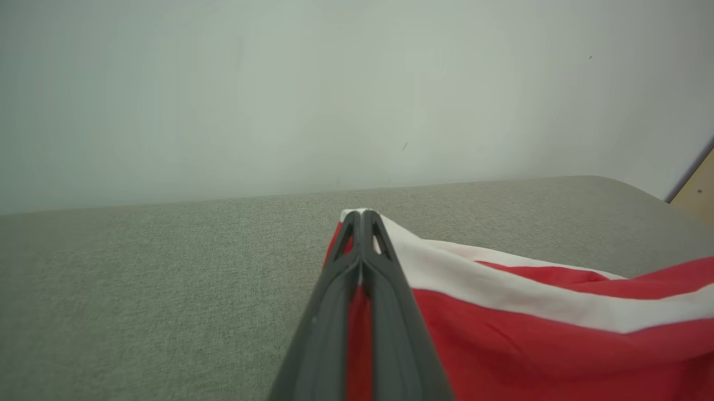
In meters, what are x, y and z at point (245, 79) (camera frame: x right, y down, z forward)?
(-0.147, -0.178, 0.354)

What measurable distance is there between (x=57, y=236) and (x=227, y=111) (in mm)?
239

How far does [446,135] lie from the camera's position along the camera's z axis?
50.3 centimetres

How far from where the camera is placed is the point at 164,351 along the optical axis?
0.423 feet

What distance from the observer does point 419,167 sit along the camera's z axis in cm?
51.9

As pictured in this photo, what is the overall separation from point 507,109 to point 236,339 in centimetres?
58.5

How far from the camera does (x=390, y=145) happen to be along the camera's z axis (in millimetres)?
476

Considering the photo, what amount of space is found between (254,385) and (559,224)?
37.0 centimetres

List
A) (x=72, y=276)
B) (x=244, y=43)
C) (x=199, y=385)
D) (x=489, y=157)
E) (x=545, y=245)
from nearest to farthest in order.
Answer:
(x=199, y=385) → (x=72, y=276) → (x=545, y=245) → (x=244, y=43) → (x=489, y=157)

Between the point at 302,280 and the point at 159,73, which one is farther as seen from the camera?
the point at 159,73

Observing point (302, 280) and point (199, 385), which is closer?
point (199, 385)

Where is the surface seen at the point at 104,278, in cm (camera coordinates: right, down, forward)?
(-15.6, 4.0, 16.0)

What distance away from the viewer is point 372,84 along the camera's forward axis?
0.415 m

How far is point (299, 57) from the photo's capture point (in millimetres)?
364

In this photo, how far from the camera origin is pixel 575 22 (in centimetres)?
46.9

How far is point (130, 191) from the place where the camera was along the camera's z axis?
36.5 cm

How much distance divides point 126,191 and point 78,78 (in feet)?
0.478

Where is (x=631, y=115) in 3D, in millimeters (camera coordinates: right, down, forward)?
(692, -250, 643)

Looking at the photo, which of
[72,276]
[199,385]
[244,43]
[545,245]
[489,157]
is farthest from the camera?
[489,157]

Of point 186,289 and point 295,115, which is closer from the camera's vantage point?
point 186,289

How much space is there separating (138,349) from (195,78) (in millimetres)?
329

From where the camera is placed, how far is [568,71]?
20.50 inches

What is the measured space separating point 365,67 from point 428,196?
0.216m
